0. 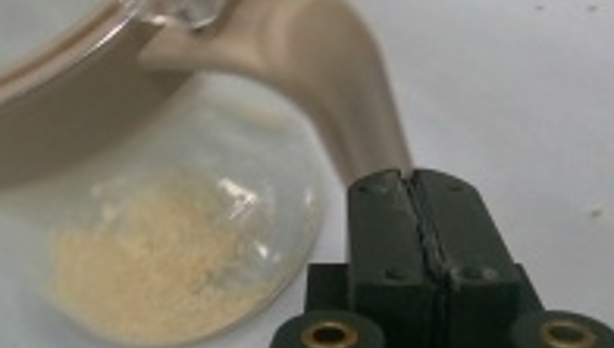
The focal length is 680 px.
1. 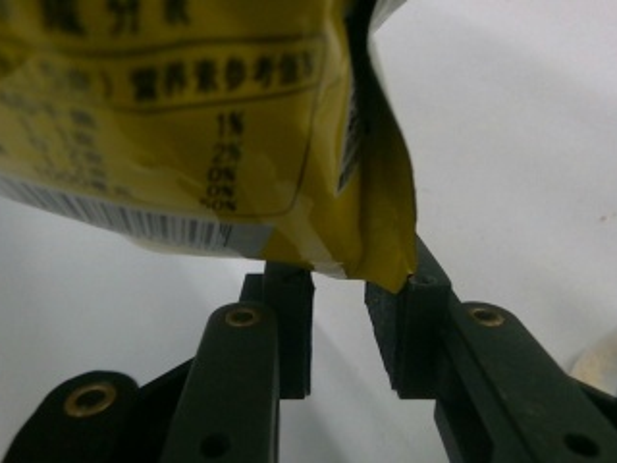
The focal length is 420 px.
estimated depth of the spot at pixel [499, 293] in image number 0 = 72 mm
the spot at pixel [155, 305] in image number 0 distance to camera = 177 mm
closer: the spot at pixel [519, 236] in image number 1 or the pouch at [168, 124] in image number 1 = the pouch at [168, 124] in image number 1
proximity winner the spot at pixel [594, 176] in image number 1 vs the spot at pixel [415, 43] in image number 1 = the spot at pixel [594, 176] in image number 1
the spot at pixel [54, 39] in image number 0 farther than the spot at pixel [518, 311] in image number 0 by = 28 mm
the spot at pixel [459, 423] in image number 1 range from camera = 71 mm
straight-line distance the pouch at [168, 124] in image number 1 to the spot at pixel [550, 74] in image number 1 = 255 mm
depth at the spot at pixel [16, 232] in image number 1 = 162 mm
